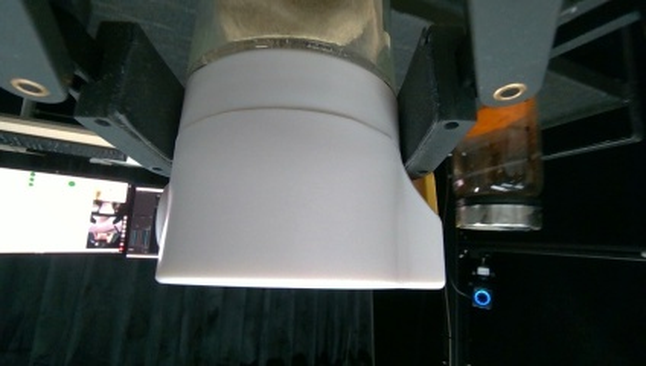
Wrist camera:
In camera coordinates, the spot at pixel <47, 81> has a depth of 6.0 centimeters.
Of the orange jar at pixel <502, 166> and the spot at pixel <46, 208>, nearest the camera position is the orange jar at pixel <502, 166>.
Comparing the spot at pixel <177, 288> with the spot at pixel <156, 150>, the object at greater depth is the spot at pixel <177, 288>.
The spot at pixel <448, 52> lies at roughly 7.1 centimeters from the camera.
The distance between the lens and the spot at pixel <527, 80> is 6.2 centimeters.
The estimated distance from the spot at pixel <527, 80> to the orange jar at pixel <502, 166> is 15.6 centimeters.
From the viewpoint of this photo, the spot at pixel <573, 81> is 21.6 centimeters away.
